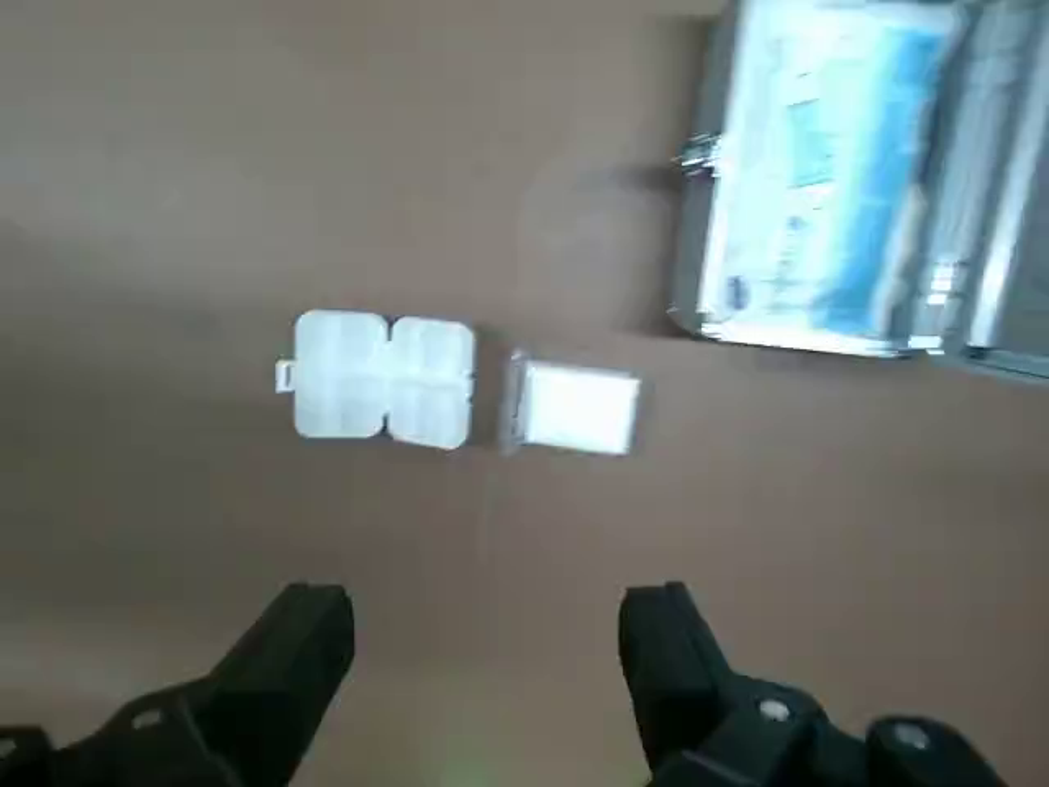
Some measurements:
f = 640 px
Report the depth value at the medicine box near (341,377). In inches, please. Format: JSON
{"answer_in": 22}
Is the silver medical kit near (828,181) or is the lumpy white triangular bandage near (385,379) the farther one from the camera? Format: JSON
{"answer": "lumpy white triangular bandage"}
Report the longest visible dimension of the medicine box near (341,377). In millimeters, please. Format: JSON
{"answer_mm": 170}
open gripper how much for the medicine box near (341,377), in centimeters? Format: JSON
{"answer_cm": 11}
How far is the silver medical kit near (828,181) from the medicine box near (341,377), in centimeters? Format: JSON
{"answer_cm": 42}
